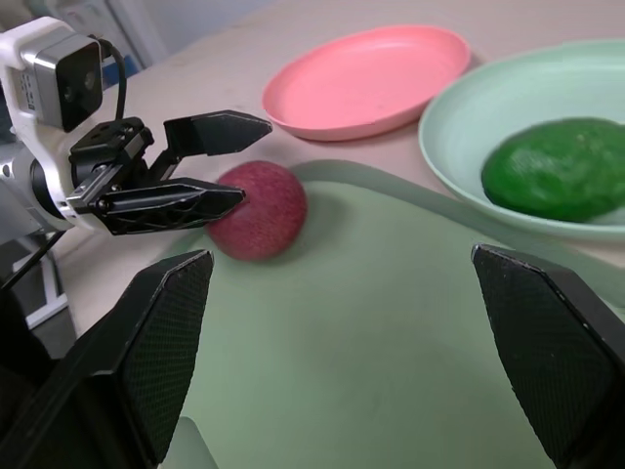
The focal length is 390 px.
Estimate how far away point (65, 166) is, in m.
0.225
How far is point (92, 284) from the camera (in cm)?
29.0
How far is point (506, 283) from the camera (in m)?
0.085
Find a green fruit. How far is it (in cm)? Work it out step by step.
Position in the image: (559, 170)
Endpoints: (553, 122), (553, 218)
Span in pixels = 218 − 122 = 96 px
Physical span ≈ 4.9 cm
Distance from the camera = focal length × physical span / span in pixels = 390 × 4.9 / 96 = 19.9 cm
